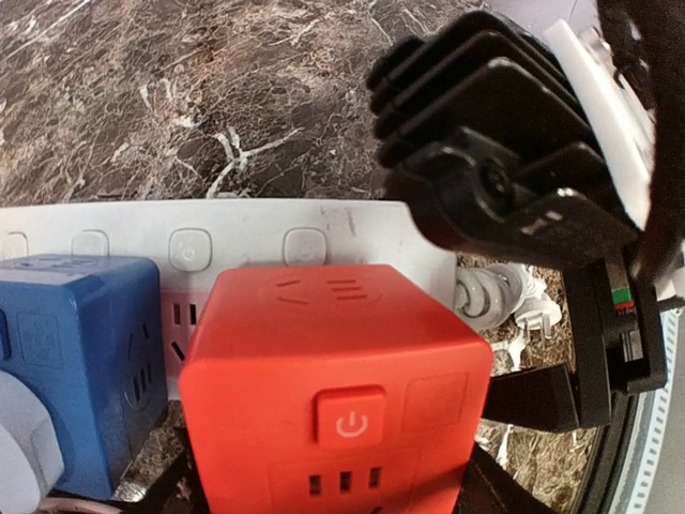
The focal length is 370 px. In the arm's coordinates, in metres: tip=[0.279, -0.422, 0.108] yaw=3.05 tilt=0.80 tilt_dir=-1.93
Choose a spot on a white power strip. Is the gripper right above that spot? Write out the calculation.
White power strip: pixel (196, 240)
Spot straight below the gripper: (342, 453)
Offset right in the image ≈ -0.047 m
Offset up in the image ≈ 0.069 m
Image right, in the arm's axes = (cos(yaw), sin(yaw)) = (cos(3.05), sin(3.05)) = (-0.996, 0.091)
Image up, in the arm's axes = (-sin(yaw), cos(yaw)) = (-0.091, -0.996)
Move = offset right * image right + offset up * image up = -0.047 * (-0.996, 0.091) + 0.069 * (-0.091, -0.996) = (0.041, -0.073) m
Goal = tip + move = (0.279, -0.422) + (0.041, -0.073) = (0.320, -0.495) m
Length of the move = sqrt(0.041^2 + (-0.073)^2) = 0.084 m
Lined up (within 0.02 m)? 0.084 >= 0.02, so no
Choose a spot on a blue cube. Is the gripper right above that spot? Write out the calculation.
Blue cube: pixel (79, 316)
Spot straight below the gripper: (342, 453)
Offset right in the image ≈ -0.064 m
Offset up in the image ≈ 0.031 m
Image right, in the arm's axes = (cos(yaw), sin(yaw)) = (cos(3.05), sin(3.05)) = (-0.996, 0.091)
Image up, in the arm's axes = (-sin(yaw), cos(yaw)) = (-0.091, -0.996)
Move = offset right * image right + offset up * image up = -0.064 * (-0.996, 0.091) + 0.031 * (-0.091, -0.996) = (0.061, -0.037) m
Goal = tip + move = (0.279, -0.422) + (0.061, -0.037) = (0.340, -0.459) m
Length of the move = sqrt(0.061^2 + (-0.037)^2) = 0.071 m
Lined up (within 0.02 m)? 0.071 >= 0.02, so no
